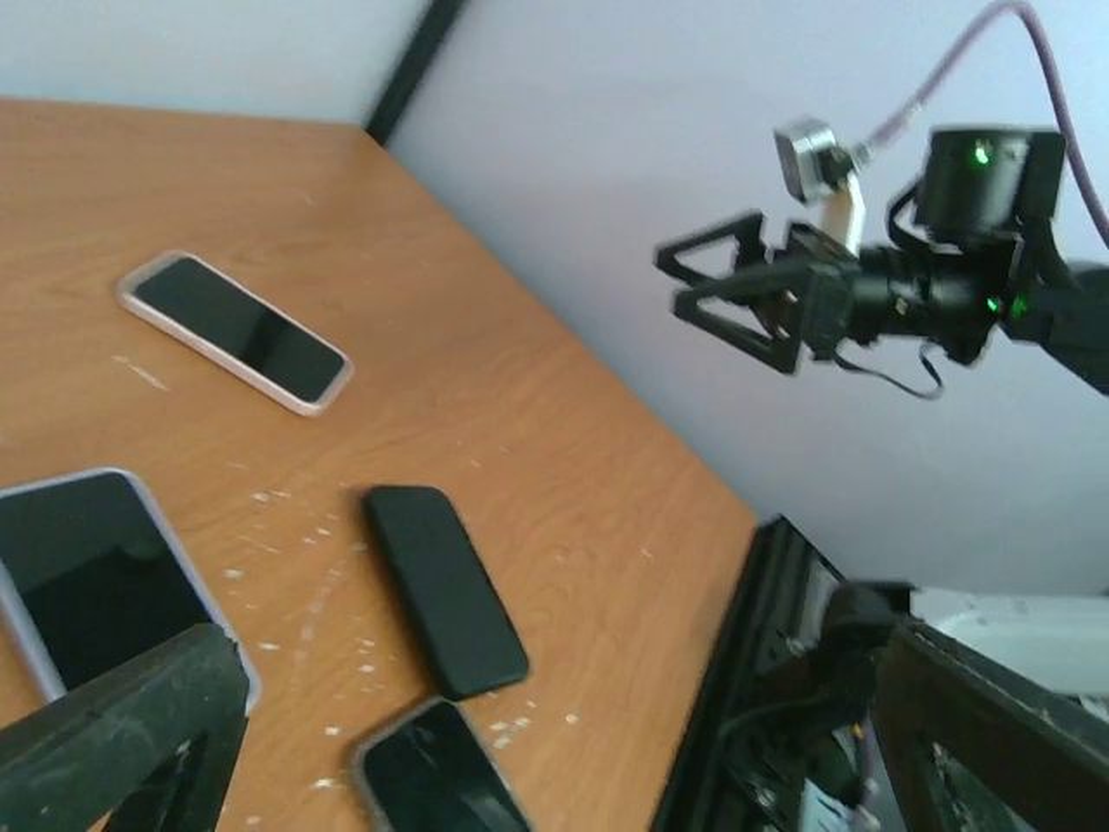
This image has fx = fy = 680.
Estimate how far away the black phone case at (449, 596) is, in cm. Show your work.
Actual span: about 14.7 cm
Endpoints: (401, 486), (490, 688)
Span in the image = sqrt((490 - 401)^2 + (688 - 486)^2) = 221 px
Depth = focal length * actual span / span in the image = 680 * 14.7 / 221 = 45.2 cm
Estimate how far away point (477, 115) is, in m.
0.846
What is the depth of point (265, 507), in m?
0.415
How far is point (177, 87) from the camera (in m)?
0.630
